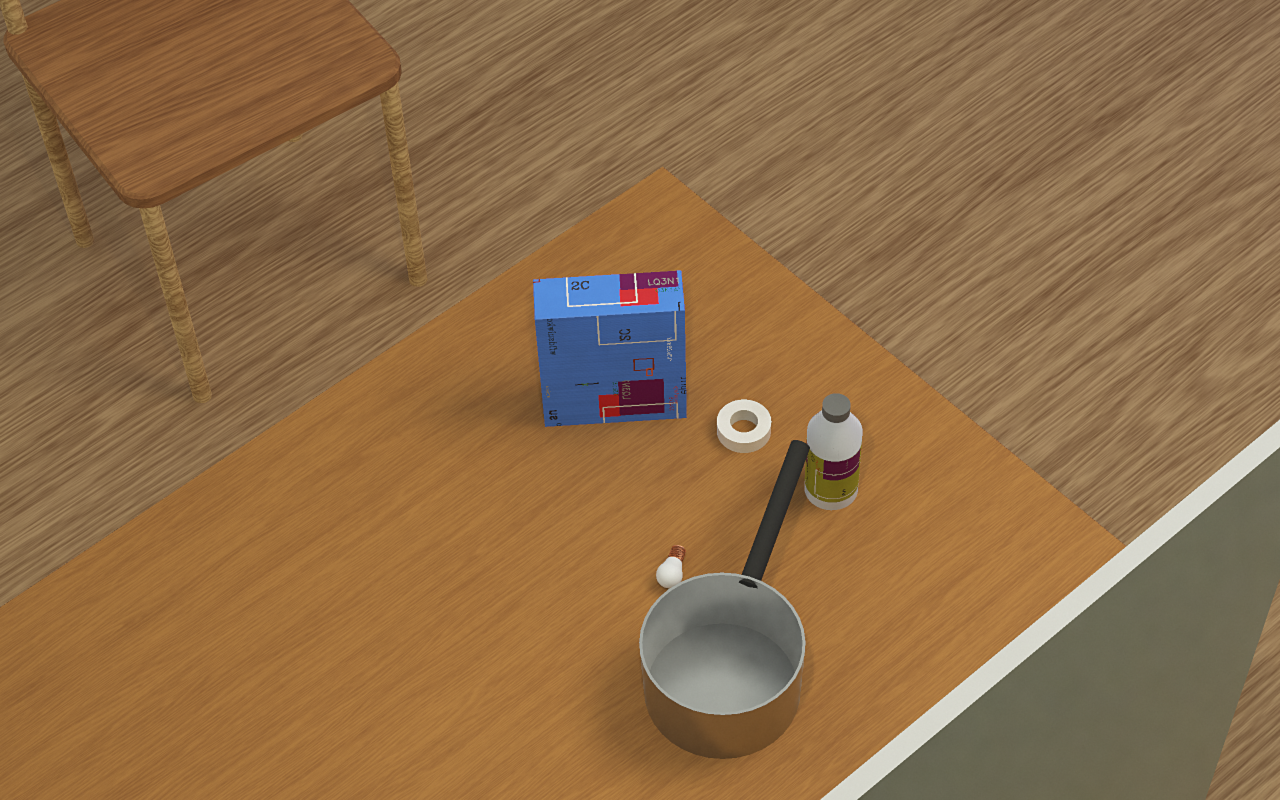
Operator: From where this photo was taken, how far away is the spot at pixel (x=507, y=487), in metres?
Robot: 2.71 m
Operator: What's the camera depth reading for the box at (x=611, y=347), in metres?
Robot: 2.65 m
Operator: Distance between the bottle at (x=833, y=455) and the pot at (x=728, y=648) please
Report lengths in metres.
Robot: 0.24 m
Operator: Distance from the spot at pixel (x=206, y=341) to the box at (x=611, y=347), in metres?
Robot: 1.19 m
